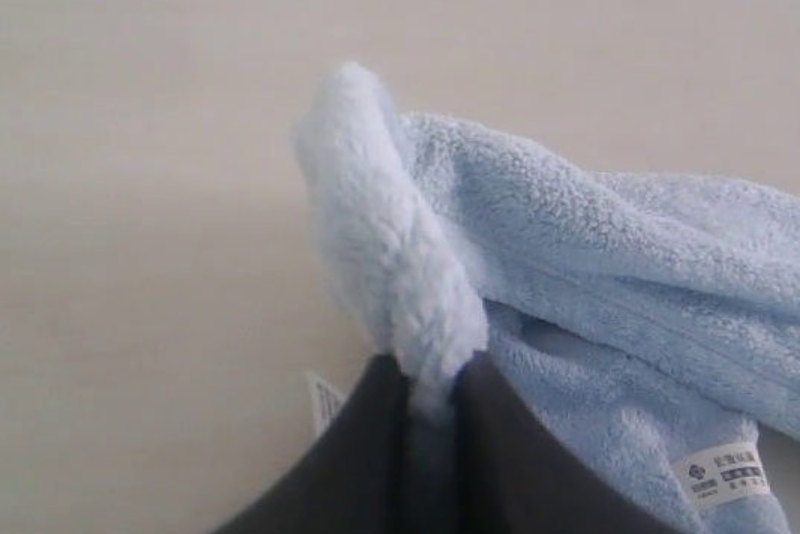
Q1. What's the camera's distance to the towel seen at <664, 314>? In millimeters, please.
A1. Depth: 285 mm.

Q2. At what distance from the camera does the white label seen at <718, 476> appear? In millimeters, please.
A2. Estimated at 269 mm.

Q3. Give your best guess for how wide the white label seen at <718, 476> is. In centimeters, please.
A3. 2.0 cm or so.

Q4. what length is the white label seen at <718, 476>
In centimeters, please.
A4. 3.1 cm end to end.

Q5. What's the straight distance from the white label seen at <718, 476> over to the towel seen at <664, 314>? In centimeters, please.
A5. About 6.1 cm, straight-line.

